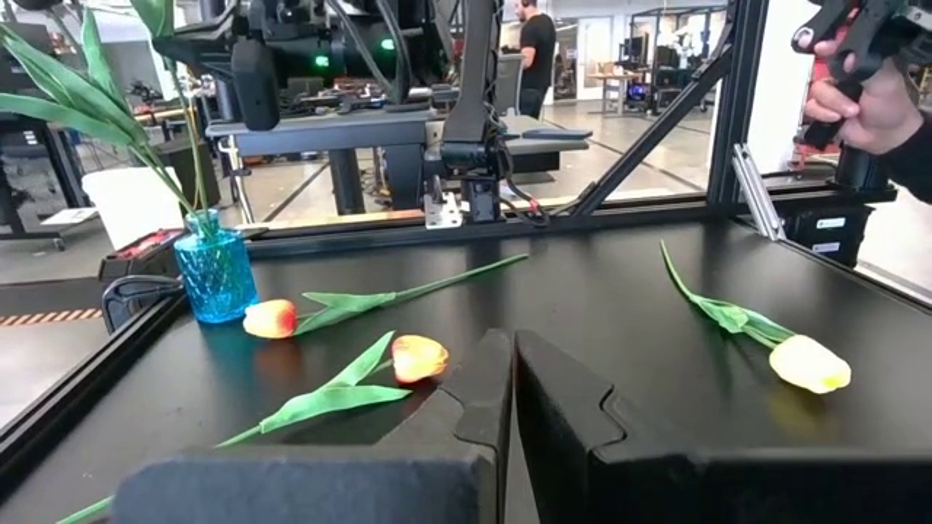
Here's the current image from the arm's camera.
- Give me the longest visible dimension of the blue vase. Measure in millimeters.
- Around 112 mm
